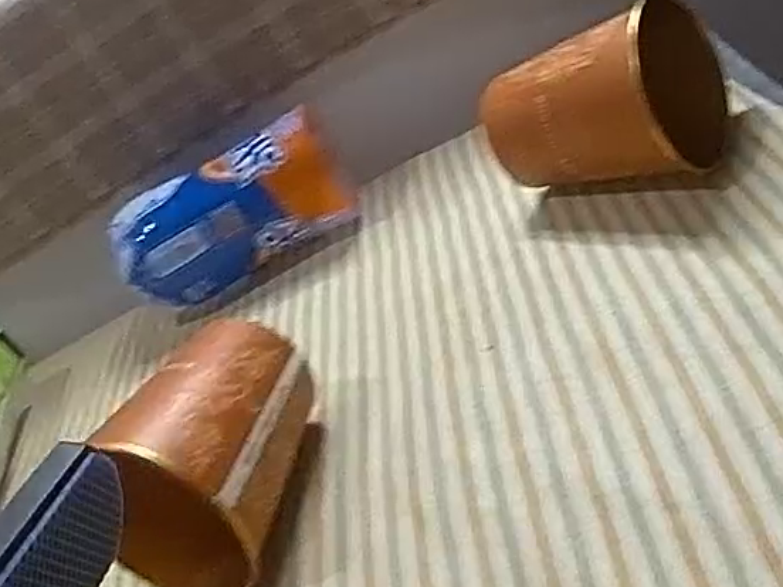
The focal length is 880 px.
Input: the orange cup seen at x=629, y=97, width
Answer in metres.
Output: Roughly 0.06 m
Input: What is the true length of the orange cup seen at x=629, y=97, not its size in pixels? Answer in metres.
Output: Roughly 0.10 m
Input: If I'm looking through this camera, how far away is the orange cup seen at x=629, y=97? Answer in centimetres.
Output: Roughly 31 cm
